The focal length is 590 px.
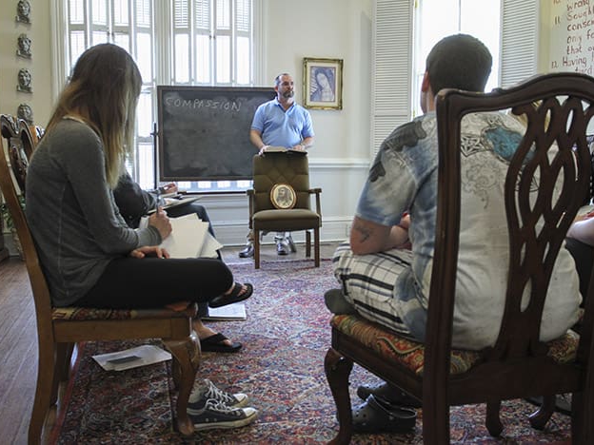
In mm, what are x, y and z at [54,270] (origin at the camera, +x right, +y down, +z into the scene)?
(-687, 136, 1673)

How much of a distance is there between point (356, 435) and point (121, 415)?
79cm

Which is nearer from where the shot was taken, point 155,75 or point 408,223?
point 408,223

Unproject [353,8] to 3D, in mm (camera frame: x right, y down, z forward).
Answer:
(580, -2198, 6005)

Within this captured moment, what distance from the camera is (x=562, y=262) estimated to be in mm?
1278

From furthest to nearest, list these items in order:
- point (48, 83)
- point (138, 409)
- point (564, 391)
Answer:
point (48, 83)
point (138, 409)
point (564, 391)

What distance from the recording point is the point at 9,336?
2.88 metres

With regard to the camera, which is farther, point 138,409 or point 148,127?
point 148,127

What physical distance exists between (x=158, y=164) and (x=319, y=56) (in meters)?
2.02

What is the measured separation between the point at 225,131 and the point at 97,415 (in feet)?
12.2

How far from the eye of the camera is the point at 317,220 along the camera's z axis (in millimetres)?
4686

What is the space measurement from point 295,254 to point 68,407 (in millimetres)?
3389

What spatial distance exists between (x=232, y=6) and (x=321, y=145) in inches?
63.5

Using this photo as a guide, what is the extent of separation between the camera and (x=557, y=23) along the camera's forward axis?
16.4ft

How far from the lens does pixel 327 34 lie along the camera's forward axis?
5985 mm

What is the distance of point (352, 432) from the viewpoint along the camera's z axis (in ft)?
5.75

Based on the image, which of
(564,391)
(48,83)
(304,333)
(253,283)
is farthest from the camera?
(48,83)

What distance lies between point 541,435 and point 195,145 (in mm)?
4084

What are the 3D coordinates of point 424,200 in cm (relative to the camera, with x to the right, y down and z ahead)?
(27, -5, 126)

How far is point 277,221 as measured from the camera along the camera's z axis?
4565 mm

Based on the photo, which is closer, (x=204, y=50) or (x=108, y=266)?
(x=108, y=266)

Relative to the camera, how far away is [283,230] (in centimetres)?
461

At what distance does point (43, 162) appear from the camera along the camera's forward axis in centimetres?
162
